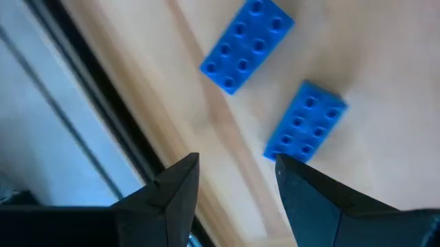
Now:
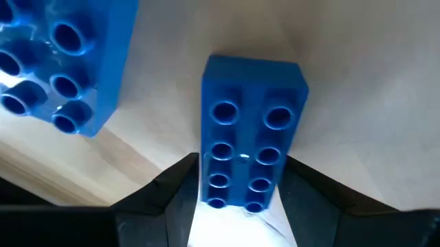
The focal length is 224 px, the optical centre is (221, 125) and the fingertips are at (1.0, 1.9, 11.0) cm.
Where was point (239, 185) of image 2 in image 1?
[294, 146]
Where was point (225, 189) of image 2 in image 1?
[286, 146]
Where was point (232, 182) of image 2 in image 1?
[292, 143]
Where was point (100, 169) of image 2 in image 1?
[200, 124]
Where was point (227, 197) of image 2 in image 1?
[284, 152]
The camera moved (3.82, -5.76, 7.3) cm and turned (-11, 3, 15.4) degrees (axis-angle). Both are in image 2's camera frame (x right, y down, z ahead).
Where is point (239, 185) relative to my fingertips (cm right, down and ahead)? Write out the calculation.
Same point in image 1: (294, 146)
Lens distortion: small
Without the rotation = (294, 146) rotated by (11, -3, -15.4) degrees = (279, 85)
Shift in y = 85 - 185 = -100 px
Pixels from centre = 85 - 125 = -40 px
Depth = (focal length · move down - pixels from centre · move ahead) / shift = (224 · (-5.76) - (-40) · 7.3) / (-100) = (-1290.24 - (-292)) / (-100) = -998.24 / (-100) = 10.0 cm
Right of the camera = (x - centre x) · depth / focal length = (239 - 221) · 10.0 / 224 = 0.8 cm
Down from the camera = (y - centre y) · depth / focal length = (185 - 125) · 10.0 / 224 = 2.7 cm
Offset = (right, down, depth) - fingertips = (0.8, 2.7, 10.0) - (1.0, 1.9, 11.0) = (-0.2, 0.8, -1.0) cm
If I closed now, would that point be between the fingertips? yes
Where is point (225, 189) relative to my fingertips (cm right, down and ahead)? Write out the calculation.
Same point in image 1: (286, 146)
Lens distortion: small
Without the rotation = (286, 146) rotated by (11, -3, -15.4) degrees = (271, 87)
Shift in y = 87 - 189 = -102 px
Pixels from centre = 87 - 125 = -38 px
Depth = (focal length · move down - pixels from centre · move ahead) / shift = (224 · (-5.76) - (-38) · 7.3) / (-102) = (-1290.24 - (-277.4)) / (-102) = -1012.84 / (-102) = 9.9 cm
Right of the camera = (x - centre x) · depth / focal length = (225 - 221) · 9.9 / 224 = 0.2 cm
Down from the camera = (y - centre y) · depth / focal length = (189 - 125) · 9.9 / 224 = 2.8 cm
Offset = (right, down, depth) - fingertips = (0.2, 2.8, 9.9) - (1.0, 1.9, 11.0) = (-0.8, 0.9, -1.1) cm
If I closed now, would that point be between the fingertips? yes
